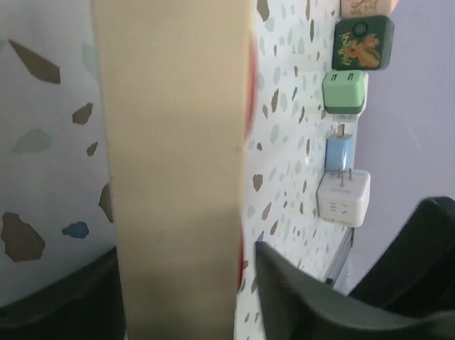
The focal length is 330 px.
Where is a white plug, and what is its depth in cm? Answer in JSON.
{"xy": [343, 194], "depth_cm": 40.8}
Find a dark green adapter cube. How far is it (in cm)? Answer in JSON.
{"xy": [363, 39], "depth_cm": 36.3}
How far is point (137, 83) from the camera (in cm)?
6.6
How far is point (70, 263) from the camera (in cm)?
12.8
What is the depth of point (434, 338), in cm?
3.5
